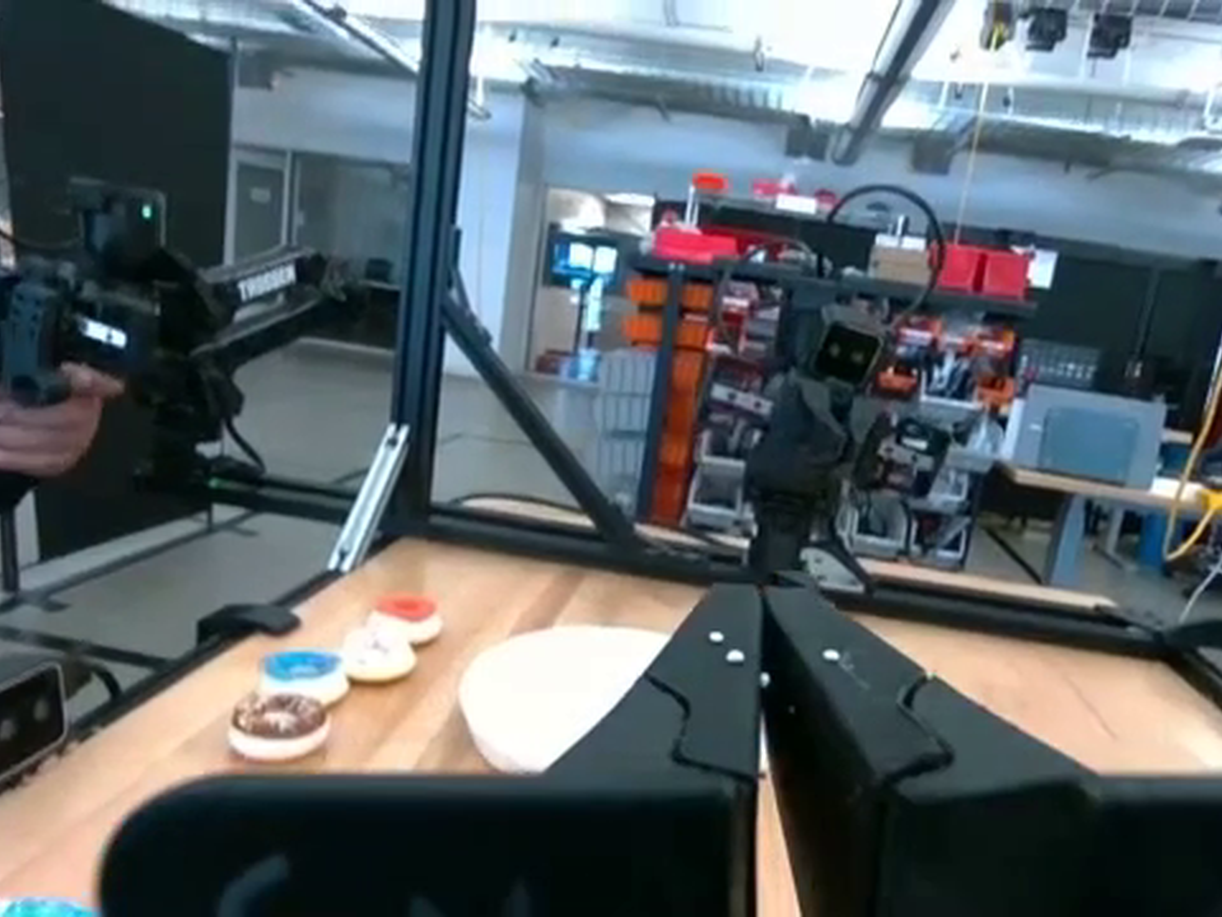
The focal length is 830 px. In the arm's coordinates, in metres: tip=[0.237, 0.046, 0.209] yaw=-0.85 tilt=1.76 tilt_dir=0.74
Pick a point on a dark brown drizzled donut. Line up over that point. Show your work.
Dark brown drizzled donut: at (273, 714)
Where the gripper would land: below the image
Offset right in the image: about -0.202 m
Offset up in the image: about 0.301 m
Image right, in the arm's axes = (cos(yaw), sin(yaw)) = (cos(-0.85), sin(-0.85)) = (0.660, -0.751)
Image up, in the arm's axes = (-sin(yaw), cos(yaw)) = (0.751, 0.660)
Move = offset right * image right + offset up * image up = -0.202 * (0.660, -0.751) + 0.301 * (0.751, 0.660) = (0.093, 0.350) m
New position = tip + move = (0.237, 0.046) + (0.093, 0.350) = (0.330, 0.396) m
Distance to move = sqrt(0.093^2 + 0.350^2) = 0.362 m
Lined up to begin with (within 0.02 m)? 0.362 >= 0.02, so no
